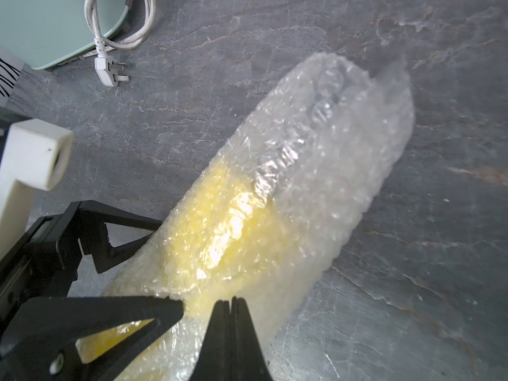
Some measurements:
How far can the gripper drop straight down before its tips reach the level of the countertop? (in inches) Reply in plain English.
The tips are 4.0 inches up.
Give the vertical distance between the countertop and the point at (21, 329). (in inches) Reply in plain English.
It's 5.3 inches up.
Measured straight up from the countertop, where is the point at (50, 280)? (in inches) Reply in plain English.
It's 3.9 inches up.
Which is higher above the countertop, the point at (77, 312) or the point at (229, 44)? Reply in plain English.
It's the point at (77, 312).
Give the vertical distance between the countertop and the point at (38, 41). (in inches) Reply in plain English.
Its height is 1.9 inches.
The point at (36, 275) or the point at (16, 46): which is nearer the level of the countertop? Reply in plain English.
It's the point at (16, 46).
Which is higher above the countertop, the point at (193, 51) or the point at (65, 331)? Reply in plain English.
It's the point at (65, 331).
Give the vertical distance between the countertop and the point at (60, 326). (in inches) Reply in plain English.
It's 4.8 inches up.
